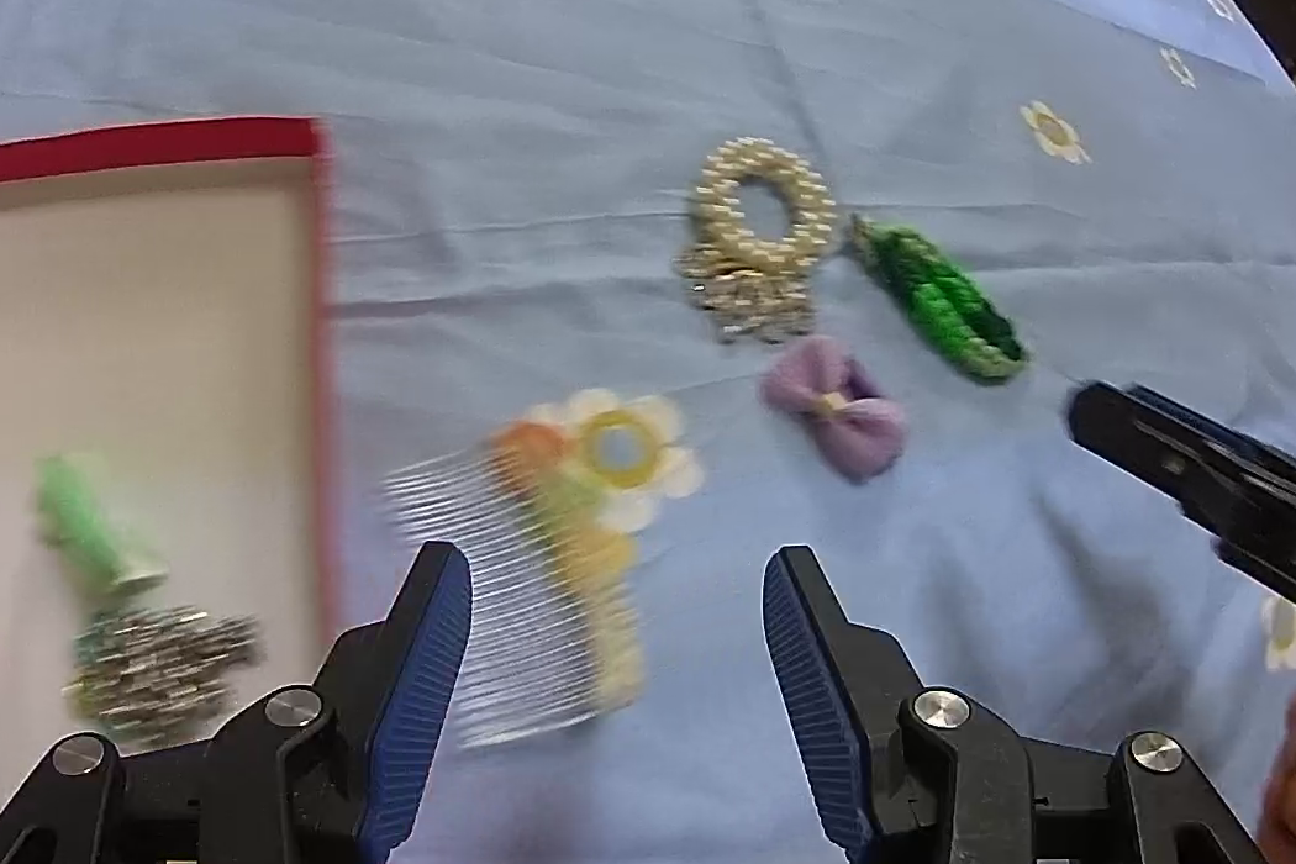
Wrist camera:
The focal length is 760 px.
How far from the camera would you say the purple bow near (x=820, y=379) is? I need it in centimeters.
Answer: roughly 24.1 centimeters
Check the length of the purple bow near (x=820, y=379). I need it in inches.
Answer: roughly 2.0 inches
